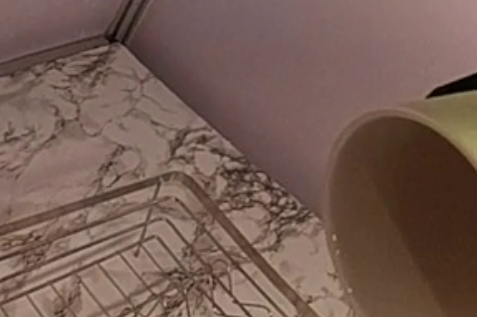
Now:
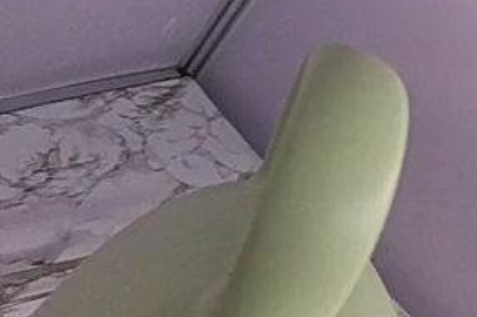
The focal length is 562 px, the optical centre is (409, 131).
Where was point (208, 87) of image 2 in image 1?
[138, 49]
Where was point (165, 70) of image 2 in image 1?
[93, 39]
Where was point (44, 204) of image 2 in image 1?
out of view
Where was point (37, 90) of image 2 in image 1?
out of view
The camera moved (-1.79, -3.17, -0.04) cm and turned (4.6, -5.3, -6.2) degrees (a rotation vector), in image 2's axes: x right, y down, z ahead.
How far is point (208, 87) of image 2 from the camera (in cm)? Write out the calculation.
Same point in image 1: (138, 49)
Lens distortion: too large to triangulate
Depth ≈ 91.2 cm
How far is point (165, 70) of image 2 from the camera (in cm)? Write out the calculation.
Same point in image 1: (93, 39)
Lens distortion: too large to triangulate
Depth ≈ 84.4 cm
